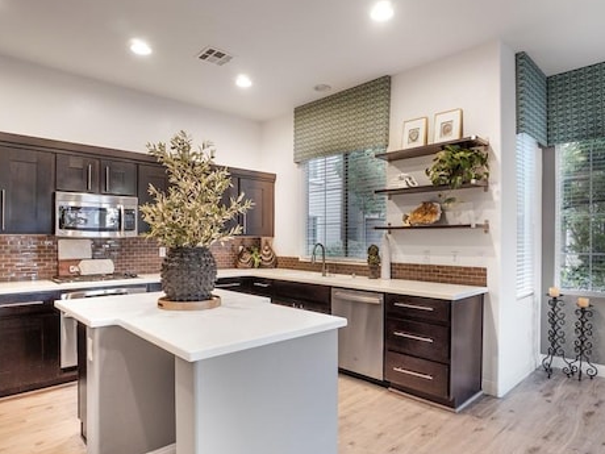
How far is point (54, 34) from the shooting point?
331cm

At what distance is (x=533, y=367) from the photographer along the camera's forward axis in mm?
3798

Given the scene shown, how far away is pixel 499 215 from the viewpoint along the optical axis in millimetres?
3227

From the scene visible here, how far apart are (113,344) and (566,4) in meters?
3.66

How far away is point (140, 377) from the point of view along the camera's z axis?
6.99 feet

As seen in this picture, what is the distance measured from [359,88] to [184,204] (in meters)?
2.86

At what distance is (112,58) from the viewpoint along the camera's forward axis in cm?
373

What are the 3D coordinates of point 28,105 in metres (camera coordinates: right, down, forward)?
(-2.60, -1.14, 3.83)

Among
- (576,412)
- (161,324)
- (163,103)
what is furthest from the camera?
(163,103)

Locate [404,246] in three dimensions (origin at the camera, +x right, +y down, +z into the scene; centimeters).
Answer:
(103, 20, 390)

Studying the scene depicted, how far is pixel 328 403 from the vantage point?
196 centimetres

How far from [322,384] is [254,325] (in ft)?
1.61

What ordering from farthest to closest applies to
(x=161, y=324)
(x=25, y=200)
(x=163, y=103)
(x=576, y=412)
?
1. (x=163, y=103)
2. (x=25, y=200)
3. (x=576, y=412)
4. (x=161, y=324)

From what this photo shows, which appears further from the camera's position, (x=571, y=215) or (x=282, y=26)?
(x=571, y=215)

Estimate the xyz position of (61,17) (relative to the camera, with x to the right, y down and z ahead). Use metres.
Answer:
(-1.82, -1.57, 3.06)

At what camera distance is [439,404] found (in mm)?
2978

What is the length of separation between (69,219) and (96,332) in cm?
216

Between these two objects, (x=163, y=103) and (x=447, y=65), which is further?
(x=163, y=103)

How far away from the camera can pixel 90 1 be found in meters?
2.85

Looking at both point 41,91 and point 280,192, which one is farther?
point 280,192

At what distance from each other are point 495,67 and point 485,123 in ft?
1.49

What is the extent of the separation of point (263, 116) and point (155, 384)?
408cm

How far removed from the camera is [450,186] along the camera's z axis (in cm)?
332
